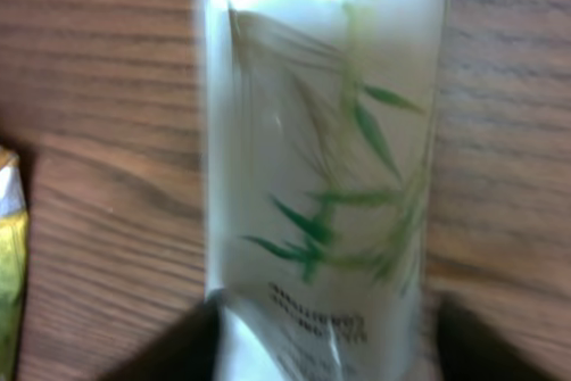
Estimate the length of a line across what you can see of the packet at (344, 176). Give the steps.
Real size ≈ 6.6 cm
Edge pixels: (208, 176), (429, 176)
Apparent size = 429 - 208 = 221 px
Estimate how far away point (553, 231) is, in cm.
10.4
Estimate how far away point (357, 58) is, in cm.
9.5
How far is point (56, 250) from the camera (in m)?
0.12
